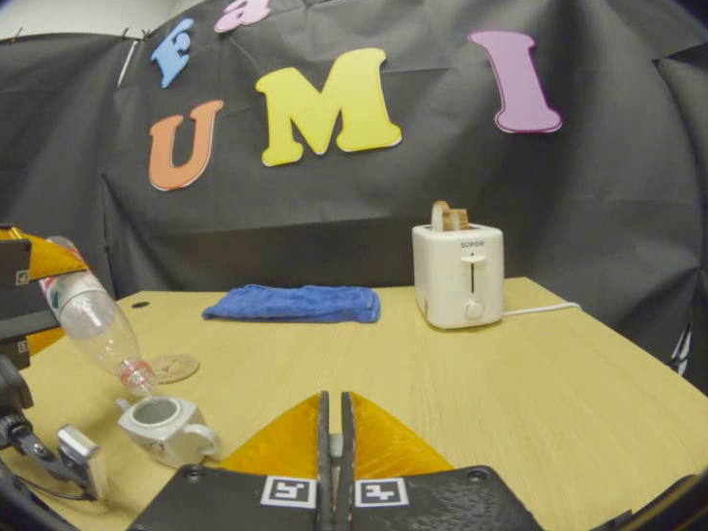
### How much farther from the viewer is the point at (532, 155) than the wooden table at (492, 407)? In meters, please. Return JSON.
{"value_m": 0.276}

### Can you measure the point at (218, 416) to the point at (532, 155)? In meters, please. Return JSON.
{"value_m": 0.725}

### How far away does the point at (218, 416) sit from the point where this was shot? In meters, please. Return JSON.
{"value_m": 0.268}

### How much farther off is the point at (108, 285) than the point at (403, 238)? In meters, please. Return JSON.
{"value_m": 0.218}

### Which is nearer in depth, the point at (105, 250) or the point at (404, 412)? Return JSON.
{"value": "point at (404, 412)"}

